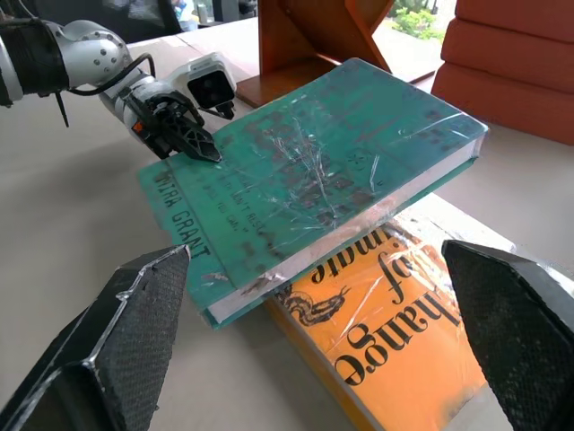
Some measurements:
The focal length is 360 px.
### Tell me which of the surface at (276, 70) and the surface at (432, 239) is more distant from the lens.
The surface at (276, 70), I'd say.

### The surface at (151, 93) or the surface at (400, 310): which one is nearer the camera?
It's the surface at (400, 310).

### Who's closer to the camera, the surface at (436, 78) or the surface at (246, 65)?
The surface at (436, 78) is closer.

### Estimate how far from the lens the surface at (423, 391) is.
Roughly 19.8 centimeters from the viewpoint.

